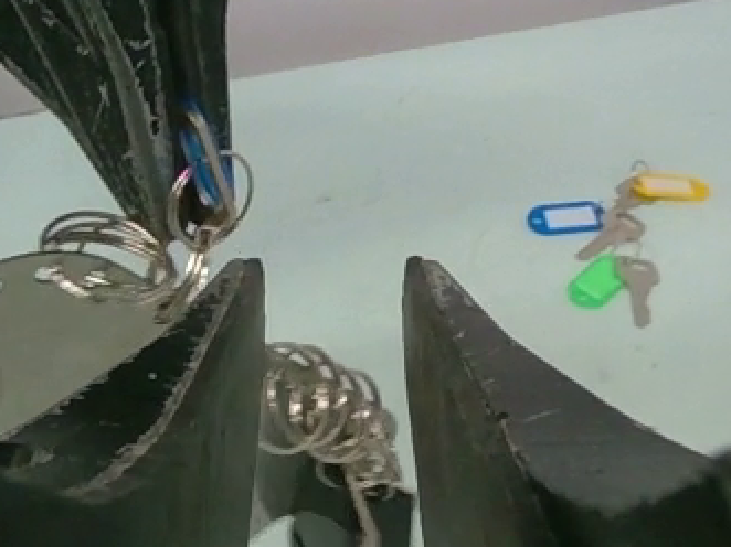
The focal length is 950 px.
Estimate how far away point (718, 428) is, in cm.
45.1
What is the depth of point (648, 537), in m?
0.04
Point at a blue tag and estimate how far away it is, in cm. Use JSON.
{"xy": [559, 219], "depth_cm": 58.2}
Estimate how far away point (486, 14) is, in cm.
86.0
